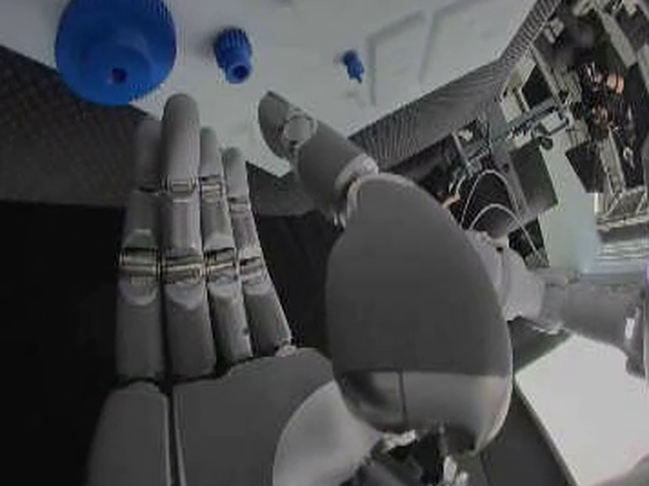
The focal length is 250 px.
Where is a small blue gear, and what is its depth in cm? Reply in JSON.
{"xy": [235, 51], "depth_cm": 12.1}
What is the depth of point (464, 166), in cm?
104.1
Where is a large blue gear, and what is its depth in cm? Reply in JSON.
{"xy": [113, 42], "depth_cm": 7.8}
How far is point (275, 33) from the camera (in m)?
0.141
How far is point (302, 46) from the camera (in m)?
0.161
